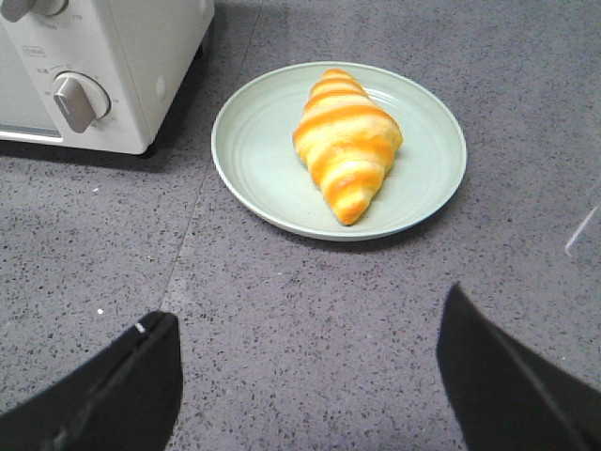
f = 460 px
- To come in line with the stationary gripper, must the pale green plate at (259,166) move to the left?
Options: No | Yes
- No
- Would a straight approach by the gripper miss the bread by more than 20 mm?
Options: Yes | No
- Yes
